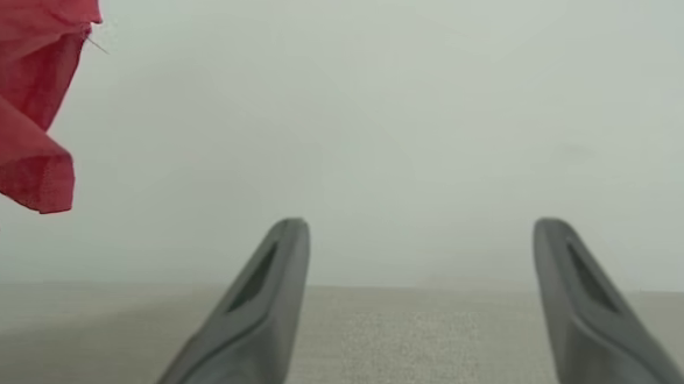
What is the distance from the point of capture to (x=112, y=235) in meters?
0.696

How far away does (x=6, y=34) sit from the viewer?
246mm

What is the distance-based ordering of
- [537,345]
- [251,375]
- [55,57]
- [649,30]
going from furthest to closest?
1. [649,30]
2. [537,345]
3. [55,57]
4. [251,375]

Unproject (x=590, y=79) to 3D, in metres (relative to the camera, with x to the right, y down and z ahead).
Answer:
(0.254, -0.116, 0.555)

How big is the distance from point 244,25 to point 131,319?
0.311 metres

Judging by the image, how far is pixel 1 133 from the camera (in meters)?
0.253

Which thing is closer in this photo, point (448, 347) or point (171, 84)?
point (448, 347)

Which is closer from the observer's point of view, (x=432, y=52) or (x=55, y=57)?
(x=55, y=57)

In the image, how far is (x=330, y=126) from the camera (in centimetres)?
61.3

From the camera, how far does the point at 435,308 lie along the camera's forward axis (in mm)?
427

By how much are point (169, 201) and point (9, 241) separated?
0.682 feet

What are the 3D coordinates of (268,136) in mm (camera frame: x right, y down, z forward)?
(-76, -60, 627)

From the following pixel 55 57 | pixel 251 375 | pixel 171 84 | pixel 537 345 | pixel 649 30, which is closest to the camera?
pixel 251 375

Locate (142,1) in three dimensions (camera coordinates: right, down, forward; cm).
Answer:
(-19.7, -19.2, 60.1)

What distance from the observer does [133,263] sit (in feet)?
2.314

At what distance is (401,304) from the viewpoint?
0.438 m

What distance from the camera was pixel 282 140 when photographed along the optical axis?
0.627m

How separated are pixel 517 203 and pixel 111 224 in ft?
1.532

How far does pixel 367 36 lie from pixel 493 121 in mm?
156

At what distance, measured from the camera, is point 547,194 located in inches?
23.67

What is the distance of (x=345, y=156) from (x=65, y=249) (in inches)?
14.08

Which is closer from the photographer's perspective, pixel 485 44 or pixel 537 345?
pixel 537 345

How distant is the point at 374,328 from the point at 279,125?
0.952ft
